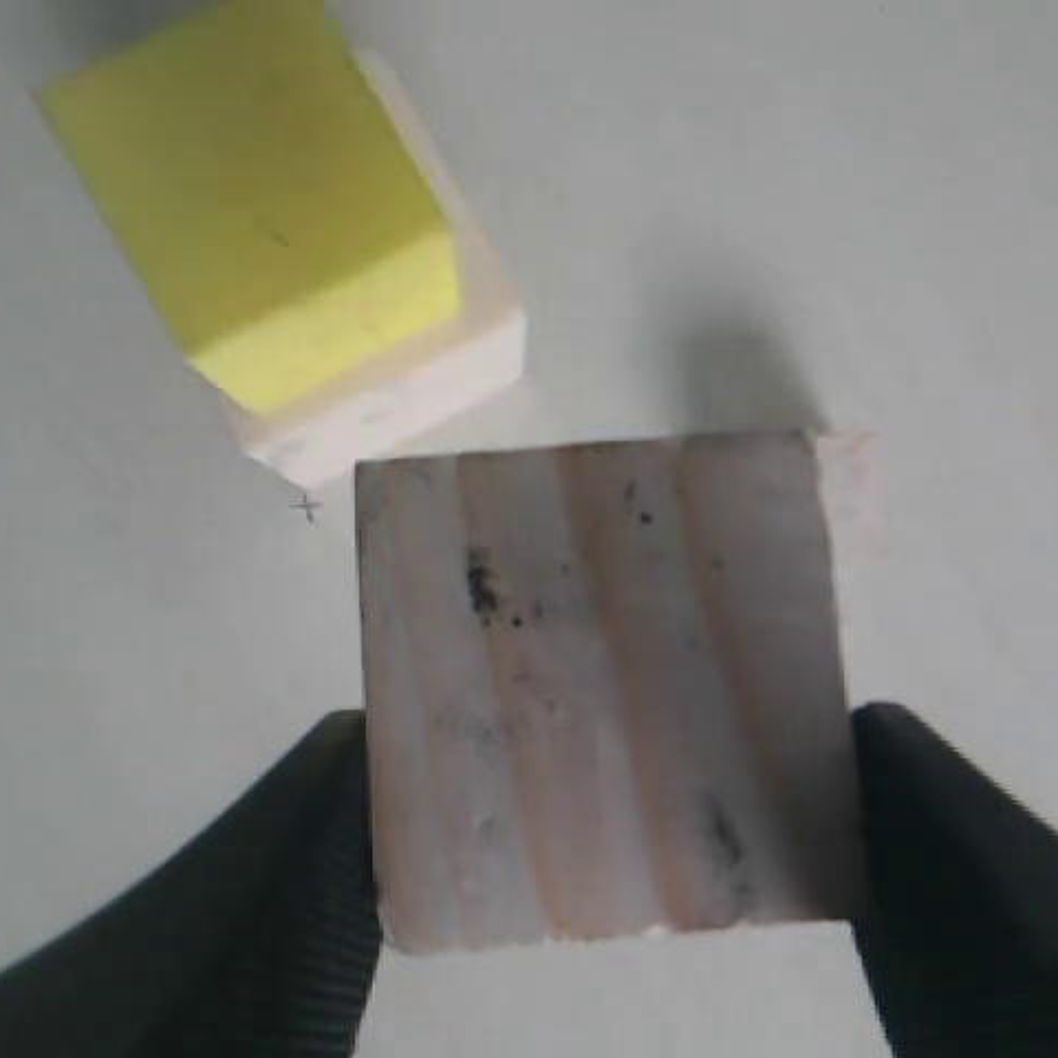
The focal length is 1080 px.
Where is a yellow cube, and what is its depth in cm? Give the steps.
Position in the image: (265, 199)
Opposite edges: (134, 267), (389, 121)
Apparent span = √((389 − 134)² + (267 − 121)²) = 294 px
Real span ≈ 5.8 cm
Distance = focal length × real span / apparent span = 1080 × 5.8 / 294 = 21.3 cm
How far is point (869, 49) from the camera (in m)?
0.378
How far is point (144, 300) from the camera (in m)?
0.352
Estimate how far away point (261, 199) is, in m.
0.218
